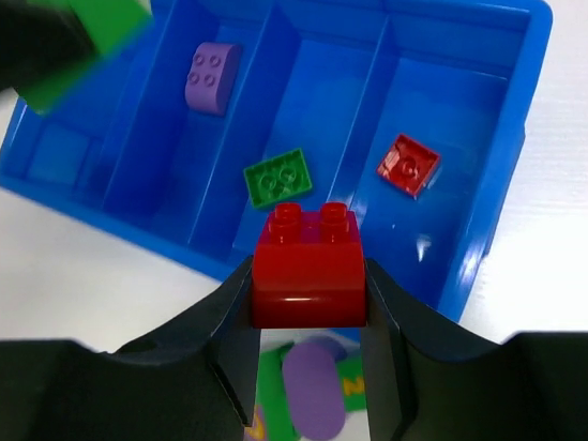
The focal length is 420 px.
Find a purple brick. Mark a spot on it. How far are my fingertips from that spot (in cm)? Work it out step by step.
Where the fingertips would meet: pixel (309, 265), depth: about 14.9 cm
Purple brick: pixel (210, 80), depth: about 33.5 cm
Ahead = object depth - fingertip depth = 33.5 - 14.9 = 18.6 cm
Right of the fingertips: about -8.2 cm
Down from the fingertips: about -12.0 cm
Straight-line distance = sqrt(ahead^2 + right^2 + down^2) = sqrt(18.6^2 + (-8.2)^2 + (-12.0)^2) = 23.6 cm
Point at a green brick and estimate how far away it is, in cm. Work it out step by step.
Pixel: (280, 178)
Opposite edges: (249, 189), (306, 168)
Apparent size = sqrt((306 - 249)^2 + (189 - 168)^2) = 61 px
True size: about 4.6 cm
Depth = focal length * true size / apparent size = 420 * 4.6 / 61 = 31.7 cm
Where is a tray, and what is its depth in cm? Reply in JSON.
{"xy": [356, 62], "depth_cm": 32.5}
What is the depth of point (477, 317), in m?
0.280
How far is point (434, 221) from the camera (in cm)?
29.4
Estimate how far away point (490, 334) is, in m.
0.276
